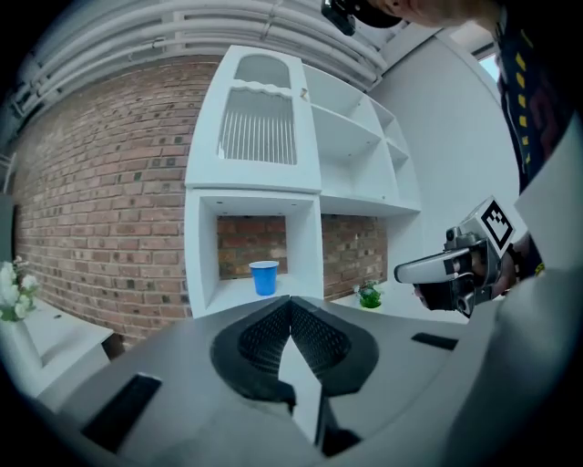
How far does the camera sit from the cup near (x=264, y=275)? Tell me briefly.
Somewhere near 318 millimetres.

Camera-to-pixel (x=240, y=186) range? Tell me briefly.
Maybe 267 millimetres.

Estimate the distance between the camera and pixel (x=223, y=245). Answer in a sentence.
The camera is 535 millimetres from pixel (x=223, y=245).

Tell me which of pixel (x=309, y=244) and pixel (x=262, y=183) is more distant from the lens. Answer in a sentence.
My answer is pixel (x=309, y=244).

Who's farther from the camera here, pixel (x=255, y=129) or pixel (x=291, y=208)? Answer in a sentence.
That would be pixel (x=291, y=208).

